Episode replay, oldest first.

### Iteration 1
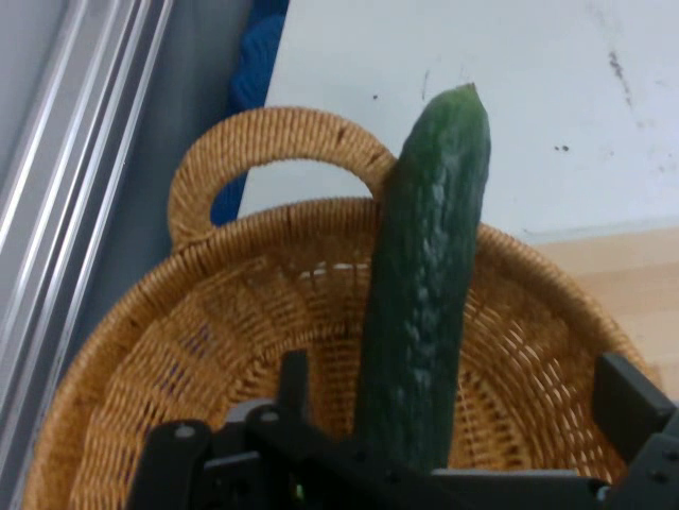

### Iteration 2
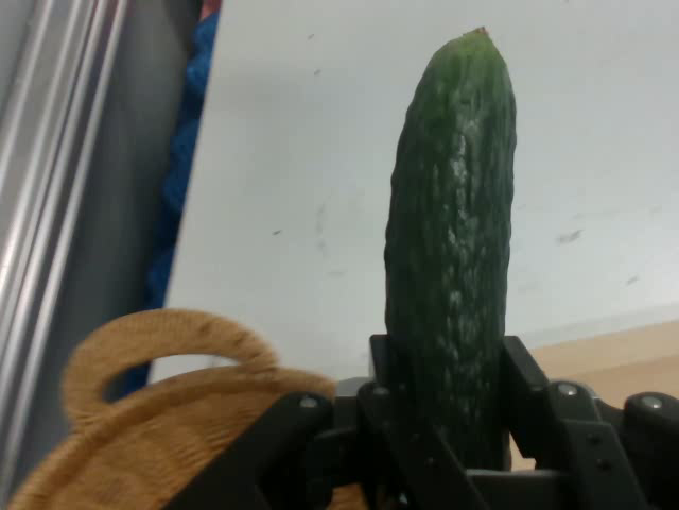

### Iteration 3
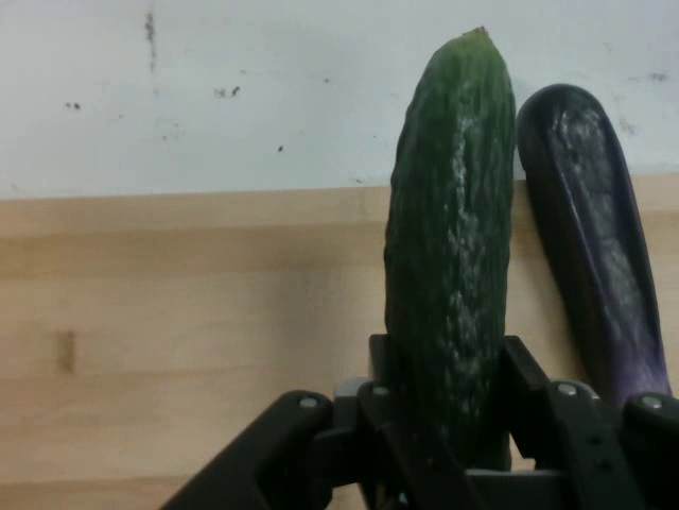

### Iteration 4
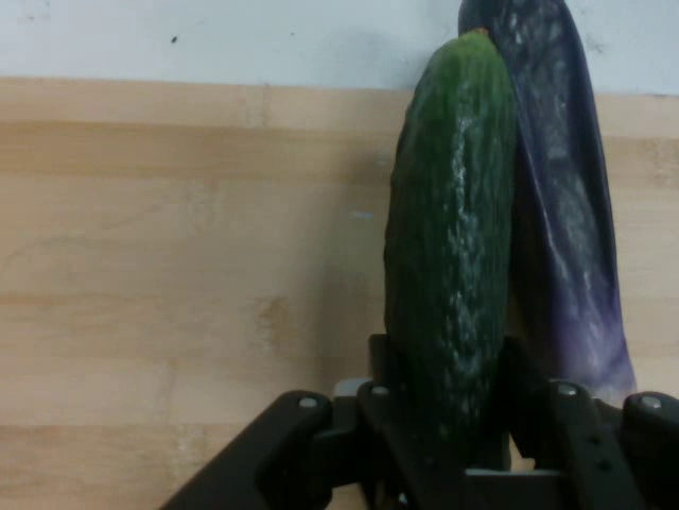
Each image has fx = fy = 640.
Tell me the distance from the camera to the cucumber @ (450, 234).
~6 inches

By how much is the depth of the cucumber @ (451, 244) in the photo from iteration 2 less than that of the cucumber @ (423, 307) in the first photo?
3 inches

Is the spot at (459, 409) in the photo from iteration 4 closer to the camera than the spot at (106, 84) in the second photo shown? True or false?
true

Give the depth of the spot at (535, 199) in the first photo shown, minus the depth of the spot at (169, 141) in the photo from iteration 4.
4 inches

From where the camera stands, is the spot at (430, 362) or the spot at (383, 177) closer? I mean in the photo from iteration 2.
the spot at (430, 362)

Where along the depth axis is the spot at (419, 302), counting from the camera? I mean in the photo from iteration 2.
~6 inches

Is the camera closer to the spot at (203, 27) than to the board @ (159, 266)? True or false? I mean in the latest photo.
false

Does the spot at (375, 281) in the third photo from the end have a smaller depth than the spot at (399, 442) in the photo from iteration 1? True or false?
false

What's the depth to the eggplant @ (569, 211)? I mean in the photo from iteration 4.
~10 inches

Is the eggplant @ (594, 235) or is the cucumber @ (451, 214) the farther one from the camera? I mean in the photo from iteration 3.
the eggplant

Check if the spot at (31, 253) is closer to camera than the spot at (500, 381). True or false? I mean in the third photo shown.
false

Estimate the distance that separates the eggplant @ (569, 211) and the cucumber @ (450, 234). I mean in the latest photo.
~4 inches

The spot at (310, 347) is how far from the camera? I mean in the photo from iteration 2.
~17 inches

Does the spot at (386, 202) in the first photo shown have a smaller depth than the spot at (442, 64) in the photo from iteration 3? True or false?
false

